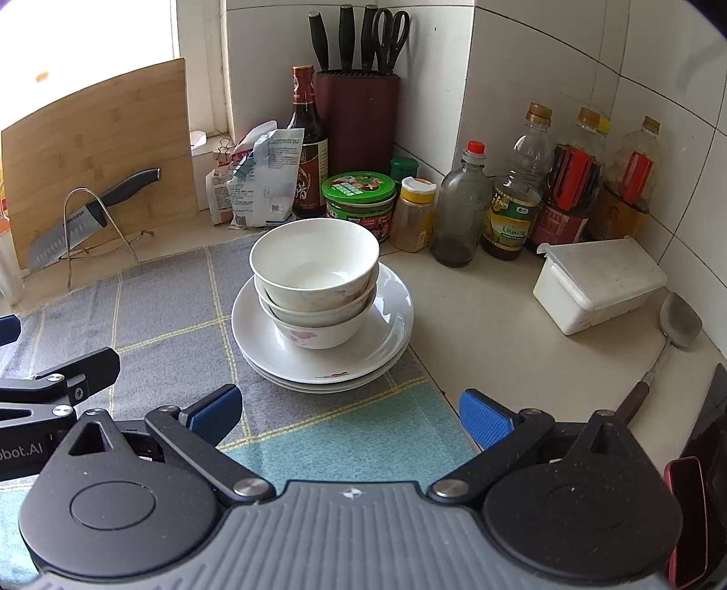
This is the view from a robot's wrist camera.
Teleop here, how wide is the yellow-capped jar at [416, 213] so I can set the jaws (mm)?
52 mm
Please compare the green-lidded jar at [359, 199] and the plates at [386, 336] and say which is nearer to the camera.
the plates
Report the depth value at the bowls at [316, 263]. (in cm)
32.3 cm
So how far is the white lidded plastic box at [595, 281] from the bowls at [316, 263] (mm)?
334 mm
